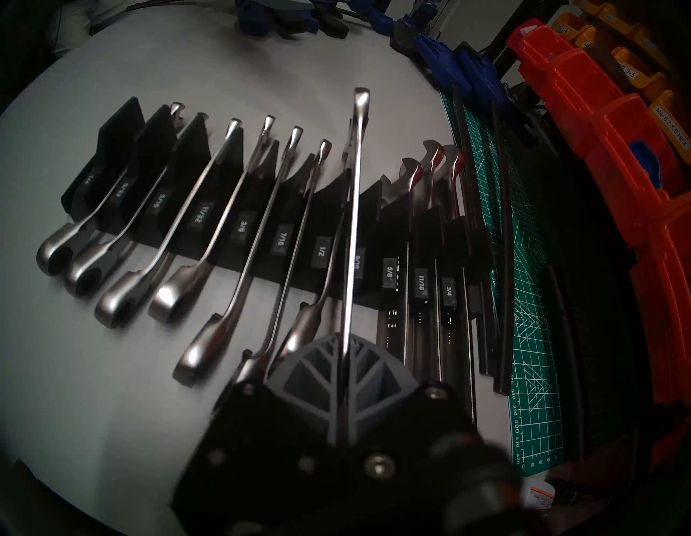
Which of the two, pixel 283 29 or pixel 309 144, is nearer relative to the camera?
pixel 309 144

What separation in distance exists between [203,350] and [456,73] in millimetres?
415

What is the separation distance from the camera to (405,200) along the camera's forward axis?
13.6cm

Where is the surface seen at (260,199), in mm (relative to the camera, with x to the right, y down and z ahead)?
(-39, -32, 125)

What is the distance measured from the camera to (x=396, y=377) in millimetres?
79

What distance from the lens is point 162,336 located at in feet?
0.34

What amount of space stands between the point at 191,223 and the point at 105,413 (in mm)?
84

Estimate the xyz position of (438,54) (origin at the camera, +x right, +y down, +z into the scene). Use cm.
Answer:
(13.7, -29.7, 32.5)

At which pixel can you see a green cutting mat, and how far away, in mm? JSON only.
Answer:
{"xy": [530, 299], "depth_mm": 200}

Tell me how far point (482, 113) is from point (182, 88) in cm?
37.3

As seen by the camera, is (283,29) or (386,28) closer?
(283,29)

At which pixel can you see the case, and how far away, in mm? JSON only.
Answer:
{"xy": [119, 127], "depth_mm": 99}

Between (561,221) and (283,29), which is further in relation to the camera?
(561,221)

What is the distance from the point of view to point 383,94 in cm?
26.7

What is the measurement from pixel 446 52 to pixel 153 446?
0.52m

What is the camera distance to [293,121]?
0.635ft

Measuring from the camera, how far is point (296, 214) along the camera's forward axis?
0.13m

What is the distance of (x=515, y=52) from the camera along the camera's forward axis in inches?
11.71

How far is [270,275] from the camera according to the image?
0.13m
